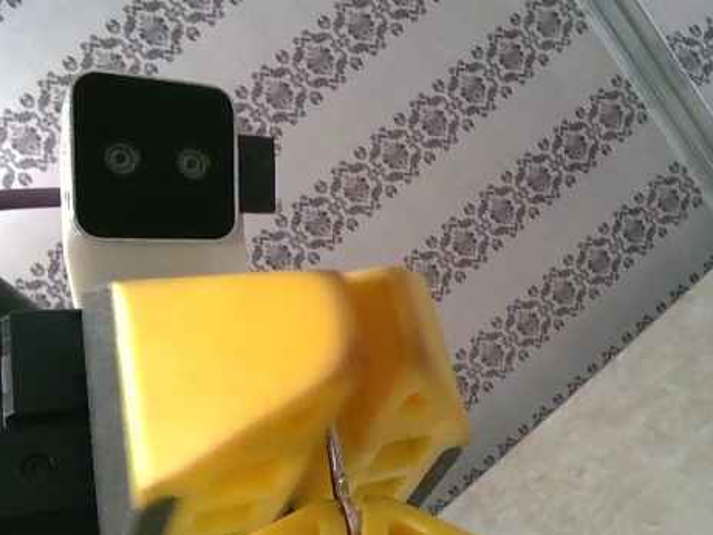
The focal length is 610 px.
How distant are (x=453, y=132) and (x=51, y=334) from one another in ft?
2.11

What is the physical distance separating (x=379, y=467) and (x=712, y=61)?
0.75 metres

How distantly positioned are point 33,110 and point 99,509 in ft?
2.06

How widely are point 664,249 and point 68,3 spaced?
75.2 cm

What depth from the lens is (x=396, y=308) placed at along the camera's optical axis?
85 millimetres

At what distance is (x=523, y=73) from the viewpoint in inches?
28.87

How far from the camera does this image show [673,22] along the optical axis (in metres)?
0.69

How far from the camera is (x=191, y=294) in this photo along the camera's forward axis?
8.9cm

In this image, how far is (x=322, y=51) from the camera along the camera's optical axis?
2.270ft

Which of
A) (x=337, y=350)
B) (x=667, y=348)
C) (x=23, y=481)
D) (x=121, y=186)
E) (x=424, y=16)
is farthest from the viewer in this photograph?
(x=424, y=16)

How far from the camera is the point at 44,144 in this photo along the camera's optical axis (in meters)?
0.64

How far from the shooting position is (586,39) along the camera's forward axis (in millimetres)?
741

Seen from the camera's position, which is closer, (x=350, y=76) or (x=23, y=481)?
(x=23, y=481)

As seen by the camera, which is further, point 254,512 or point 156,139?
point 156,139

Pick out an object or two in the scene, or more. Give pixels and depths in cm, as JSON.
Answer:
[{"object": "key", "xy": [336, 463], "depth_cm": 9.1}]

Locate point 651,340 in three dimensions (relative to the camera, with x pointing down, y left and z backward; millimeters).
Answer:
(83, -332, -682)

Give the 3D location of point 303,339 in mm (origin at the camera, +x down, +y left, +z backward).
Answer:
(10, 7, -82)

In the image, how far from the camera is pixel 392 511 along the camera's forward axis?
0.08 m
